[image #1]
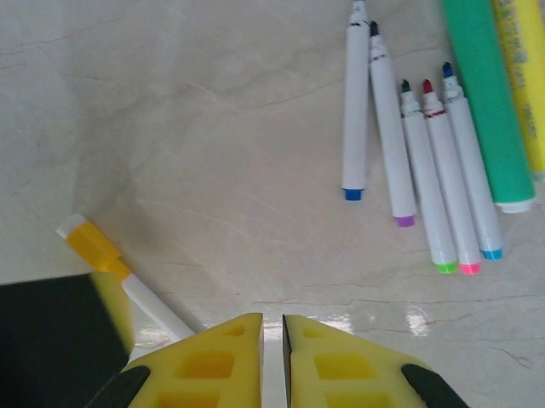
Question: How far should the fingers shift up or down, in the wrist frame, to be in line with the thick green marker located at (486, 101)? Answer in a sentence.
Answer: Measured in the wrist cam image, the thick green marker located at (486, 101)'s vertical distance from the end effector's aim line is 5.1 centimetres up.

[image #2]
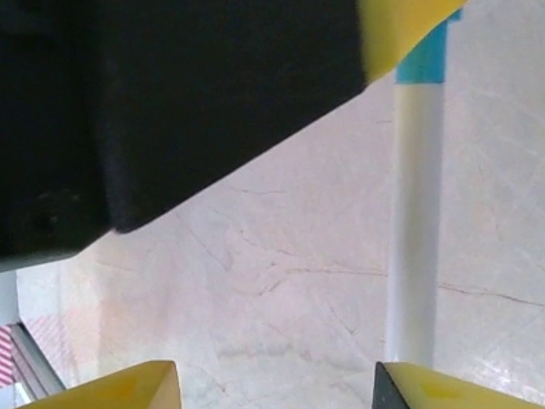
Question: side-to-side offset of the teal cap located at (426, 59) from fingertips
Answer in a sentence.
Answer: The arm's lateral step to align the jaws with the teal cap located at (426, 59) is 2.6 centimetres to the right.

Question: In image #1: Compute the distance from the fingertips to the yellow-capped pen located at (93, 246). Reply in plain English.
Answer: Distance from the fingertips to the yellow-capped pen located at (93, 246): 11.9 centimetres.

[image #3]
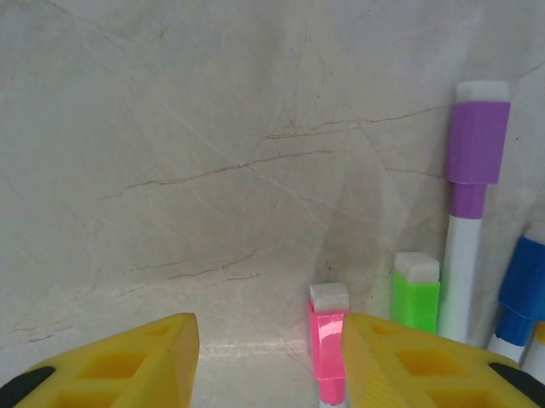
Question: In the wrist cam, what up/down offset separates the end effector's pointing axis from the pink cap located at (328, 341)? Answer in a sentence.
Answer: In the wrist camera image, the vertical offset of the pink cap located at (328, 341) from the gripper's pointing line is 1.3 centimetres down.

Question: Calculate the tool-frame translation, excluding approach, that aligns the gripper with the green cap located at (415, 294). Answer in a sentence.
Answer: Before approaching the green cap located at (415, 294), the arm must first move 4.5 centimetres to the right and 0.2 centimetres up.

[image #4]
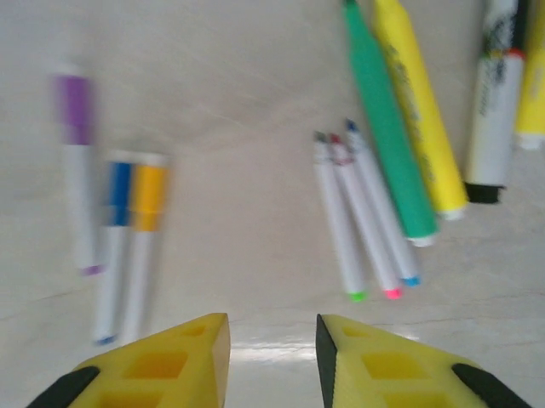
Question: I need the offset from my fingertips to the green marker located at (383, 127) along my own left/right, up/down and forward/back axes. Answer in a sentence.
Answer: Getting the fingertips onto the green marker located at (383, 127) requires moving 5.2 centimetres to the right, 3.6 centimetres up and 8.8 centimetres forward.

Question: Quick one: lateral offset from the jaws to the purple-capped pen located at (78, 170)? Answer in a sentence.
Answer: Lining my fingers up with the purple-capped pen located at (78, 170) takes a sideways move of 10.4 centimetres to the left.

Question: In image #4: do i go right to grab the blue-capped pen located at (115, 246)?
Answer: No

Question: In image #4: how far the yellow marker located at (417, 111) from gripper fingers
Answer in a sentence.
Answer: The yellow marker located at (417, 111) lies roughly 11.7 centimetres from the fingertips.

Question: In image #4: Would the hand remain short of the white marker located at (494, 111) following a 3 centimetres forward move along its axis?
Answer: Yes

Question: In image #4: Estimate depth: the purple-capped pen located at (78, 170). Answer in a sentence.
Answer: The purple-capped pen located at (78, 170) lies at roughly 17.9 centimetres from the camera.

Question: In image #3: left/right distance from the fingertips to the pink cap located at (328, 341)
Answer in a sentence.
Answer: For the fingers to line up with the pink cap located at (328, 341), the hand should shift 1.8 centimetres to the right.

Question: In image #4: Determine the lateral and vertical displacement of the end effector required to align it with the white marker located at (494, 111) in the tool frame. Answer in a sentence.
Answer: Aiming the tool tip at the white marker located at (494, 111) without moving forward requires 9.8 centimetres to the right and 4.5 centimetres up.

